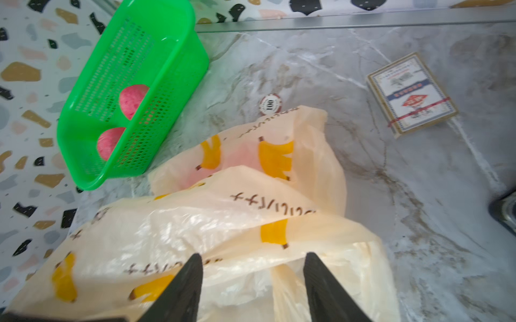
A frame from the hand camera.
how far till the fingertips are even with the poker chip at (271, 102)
The along-axis distance from the fingertips to the poker chip at (271, 102) works out to 26.3 centimetres.
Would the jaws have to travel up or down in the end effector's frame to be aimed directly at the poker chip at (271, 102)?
In the gripper frame, pointing straight at the poker chip at (271, 102) requires the gripper to move up.
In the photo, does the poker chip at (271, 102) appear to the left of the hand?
no
